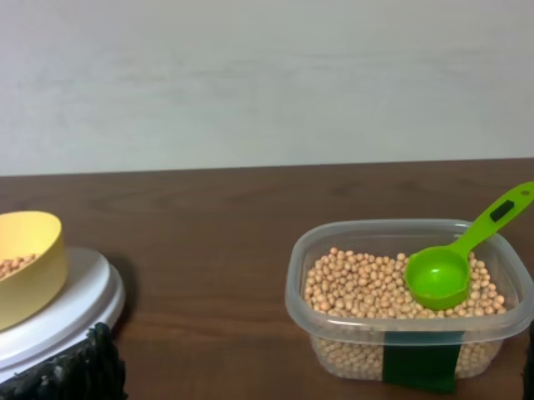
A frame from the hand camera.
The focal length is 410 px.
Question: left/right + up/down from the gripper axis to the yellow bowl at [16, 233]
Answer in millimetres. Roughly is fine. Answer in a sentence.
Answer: The in-plane displacement from the gripper axis to the yellow bowl at [16, 233] amounts to 262 mm left and 83 mm down.

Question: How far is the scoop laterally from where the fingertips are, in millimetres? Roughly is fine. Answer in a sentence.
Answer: Taken left-right from the claw, the scoop is located 86 mm right.

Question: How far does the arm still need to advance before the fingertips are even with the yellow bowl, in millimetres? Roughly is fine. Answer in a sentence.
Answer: In the pointing direction, the distance still to close between the jaws and the yellow bowl is 241 mm.

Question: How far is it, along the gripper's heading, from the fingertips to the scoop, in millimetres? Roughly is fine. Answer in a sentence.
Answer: Measured along the approach axis, the fingertips are short of the scoop by 179 mm.

